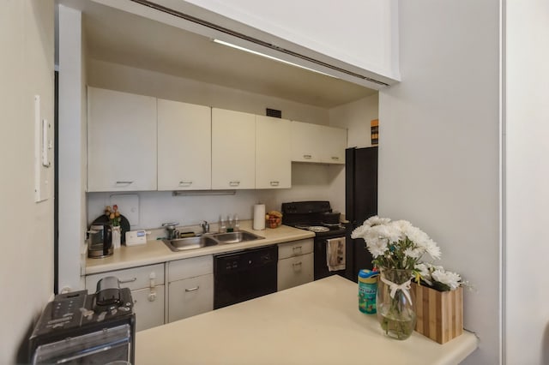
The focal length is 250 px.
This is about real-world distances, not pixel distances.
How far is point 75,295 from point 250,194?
2.28m

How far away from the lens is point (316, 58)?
1.02 m

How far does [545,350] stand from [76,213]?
98.2 inches

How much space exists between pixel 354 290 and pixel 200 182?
164 centimetres

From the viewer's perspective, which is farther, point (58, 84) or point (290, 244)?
point (290, 244)

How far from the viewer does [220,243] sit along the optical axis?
2445mm

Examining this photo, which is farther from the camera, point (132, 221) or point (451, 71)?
point (132, 221)

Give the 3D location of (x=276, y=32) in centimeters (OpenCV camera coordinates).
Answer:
(1, -51, 87)

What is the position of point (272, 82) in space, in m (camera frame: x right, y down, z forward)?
(-0.02, -1.08, 2.72)

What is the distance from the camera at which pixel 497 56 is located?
90cm

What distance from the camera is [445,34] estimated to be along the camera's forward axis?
3.47ft

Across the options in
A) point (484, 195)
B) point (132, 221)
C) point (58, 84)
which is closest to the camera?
point (484, 195)

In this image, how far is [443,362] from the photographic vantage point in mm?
811

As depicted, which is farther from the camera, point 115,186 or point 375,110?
point 375,110

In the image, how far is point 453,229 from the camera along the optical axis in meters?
1.03

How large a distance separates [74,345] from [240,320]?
56 centimetres

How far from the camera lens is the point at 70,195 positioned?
140 centimetres

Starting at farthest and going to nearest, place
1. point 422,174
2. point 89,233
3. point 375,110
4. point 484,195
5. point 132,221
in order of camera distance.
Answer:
point 375,110 → point 132,221 → point 89,233 → point 422,174 → point 484,195

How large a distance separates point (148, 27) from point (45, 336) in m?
1.84

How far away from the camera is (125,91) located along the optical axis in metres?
2.35

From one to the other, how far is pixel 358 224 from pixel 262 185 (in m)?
1.10

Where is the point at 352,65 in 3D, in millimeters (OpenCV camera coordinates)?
(329, -496, 1068)

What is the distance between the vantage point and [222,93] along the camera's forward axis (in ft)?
9.34
